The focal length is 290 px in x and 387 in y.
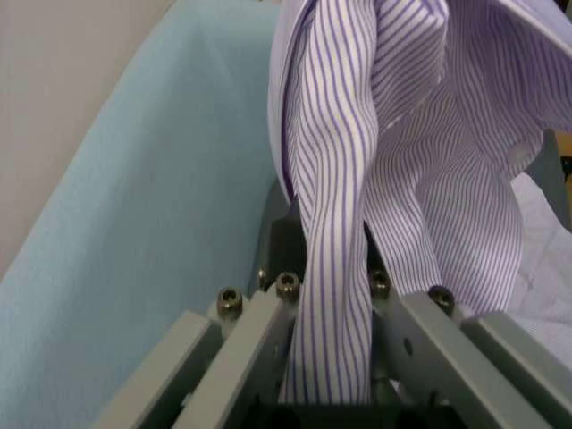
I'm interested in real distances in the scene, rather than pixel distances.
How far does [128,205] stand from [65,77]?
22.1cm

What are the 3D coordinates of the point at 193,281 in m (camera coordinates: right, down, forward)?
(-0.170, 0.091, 0.547)

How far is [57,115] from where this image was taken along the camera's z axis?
47.5 centimetres

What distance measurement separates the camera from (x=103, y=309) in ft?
1.295

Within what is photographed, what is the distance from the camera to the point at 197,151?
0.573 metres

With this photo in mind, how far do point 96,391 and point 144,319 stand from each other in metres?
0.093

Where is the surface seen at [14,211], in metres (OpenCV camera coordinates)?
(-0.390, -0.006, 0.419)

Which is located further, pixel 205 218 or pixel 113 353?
pixel 205 218

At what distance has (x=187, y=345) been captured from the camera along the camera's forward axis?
2.81 inches

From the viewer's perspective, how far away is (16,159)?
423 millimetres

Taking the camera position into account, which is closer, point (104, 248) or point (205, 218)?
point (104, 248)

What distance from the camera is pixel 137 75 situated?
18.77 inches

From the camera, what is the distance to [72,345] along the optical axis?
1.181 feet

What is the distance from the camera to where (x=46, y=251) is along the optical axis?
365 mm

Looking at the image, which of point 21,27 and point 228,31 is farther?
point 228,31

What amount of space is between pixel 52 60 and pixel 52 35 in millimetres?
31

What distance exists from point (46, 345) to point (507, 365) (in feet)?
1.438
